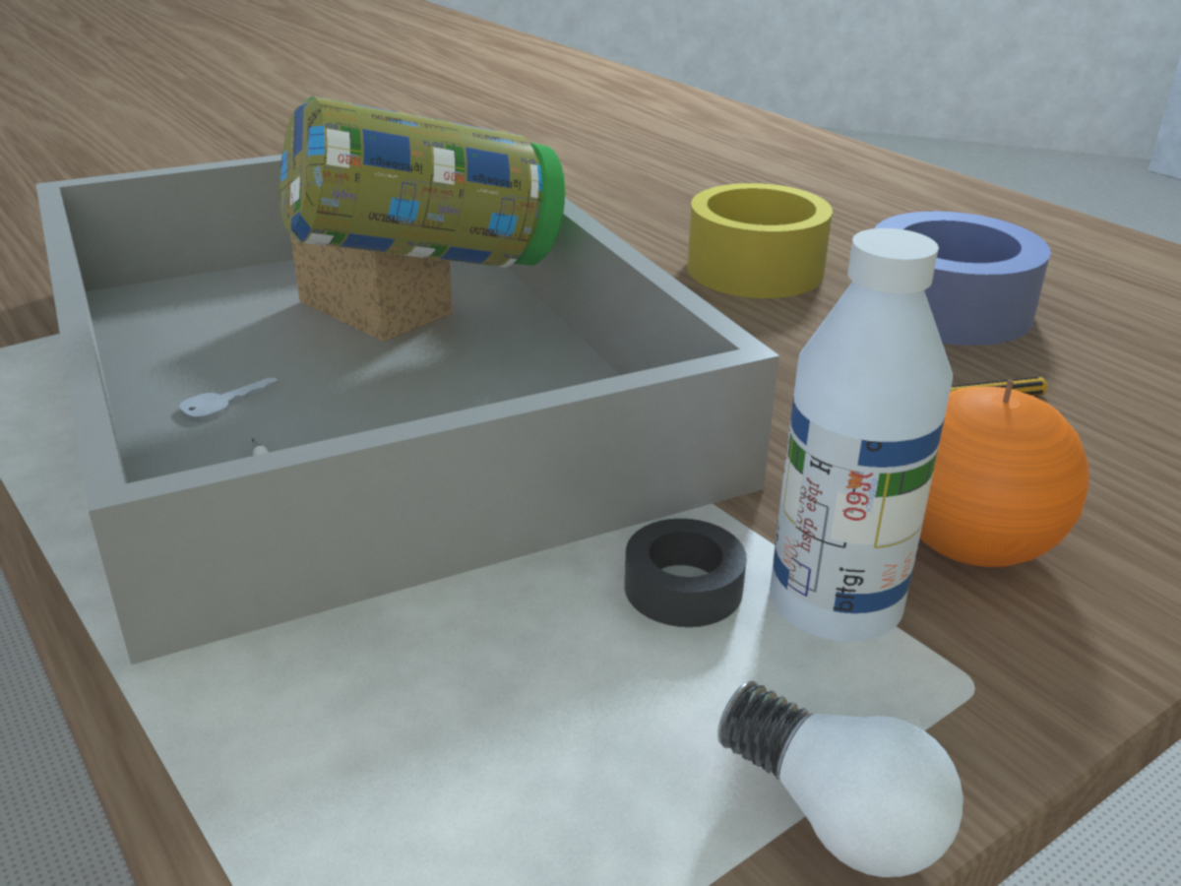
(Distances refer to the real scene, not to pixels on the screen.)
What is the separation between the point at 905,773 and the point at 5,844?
1.204 m

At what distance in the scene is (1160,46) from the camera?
3268 millimetres

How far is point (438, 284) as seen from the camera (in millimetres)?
695

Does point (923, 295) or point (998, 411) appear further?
point (998, 411)

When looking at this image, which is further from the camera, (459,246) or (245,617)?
(459,246)

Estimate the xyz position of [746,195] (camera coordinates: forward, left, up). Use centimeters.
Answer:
(80.0, -11.4, 18.0)

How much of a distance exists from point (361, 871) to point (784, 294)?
50.5 cm

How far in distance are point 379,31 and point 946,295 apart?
1.048 metres

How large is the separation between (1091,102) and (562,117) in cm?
286.1

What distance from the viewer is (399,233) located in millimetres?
601

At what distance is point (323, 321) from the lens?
703mm

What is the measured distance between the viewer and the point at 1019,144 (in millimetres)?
3526

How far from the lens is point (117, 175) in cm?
72.0

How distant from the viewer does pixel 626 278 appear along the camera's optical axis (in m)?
0.610

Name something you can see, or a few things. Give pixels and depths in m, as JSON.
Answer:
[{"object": "key", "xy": [219, 403], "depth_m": 0.604}]

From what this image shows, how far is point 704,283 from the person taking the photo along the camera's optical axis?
30.13 inches

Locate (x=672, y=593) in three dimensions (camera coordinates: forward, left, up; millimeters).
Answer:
(453, -34, -62)

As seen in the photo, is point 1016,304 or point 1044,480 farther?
point 1016,304
